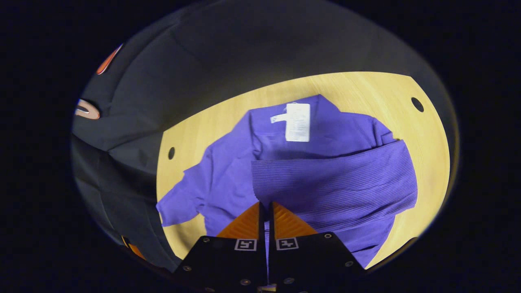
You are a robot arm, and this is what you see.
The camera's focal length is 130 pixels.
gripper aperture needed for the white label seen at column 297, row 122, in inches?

Approximately 1.8 inches.

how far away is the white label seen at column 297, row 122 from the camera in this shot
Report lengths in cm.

Approximately 24.6 centimeters.

